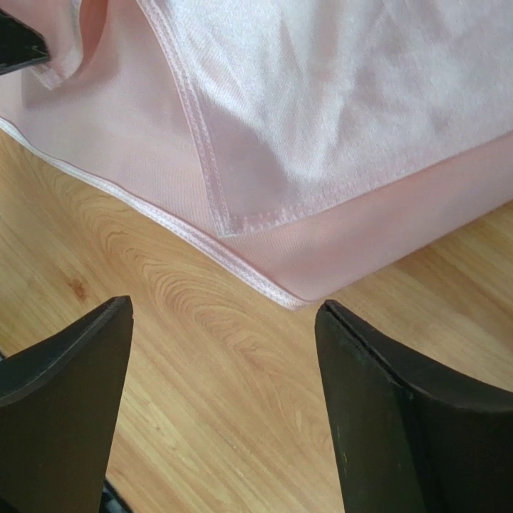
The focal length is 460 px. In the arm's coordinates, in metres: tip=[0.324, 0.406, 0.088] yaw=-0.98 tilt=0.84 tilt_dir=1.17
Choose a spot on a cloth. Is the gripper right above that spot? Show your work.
Cloth: at (312, 129)
Spot straight below the gripper: (302, 264)
Error right in the image ≈ 0.004 m
Error up in the image ≈ 0.059 m
Image right, in the arm's axes = (cos(yaw), sin(yaw)) = (cos(-0.98), sin(-0.98)) = (0.557, -0.830)
Image up, in the arm's axes = (-sin(yaw), cos(yaw)) = (0.830, 0.557)
Move = error right × image right + error up × image up = 0.004 × (0.557, -0.830) + 0.059 × (0.830, 0.557) = (0.051, 0.030) m
New position = tip + move = (0.324, 0.406) + (0.051, 0.030) = (0.375, 0.436) m
Length of the move = √(0.051² + 0.030²) = 0.059 m
Lined up (within 0.02 m)? 0.059 ≥ 0.02, so no
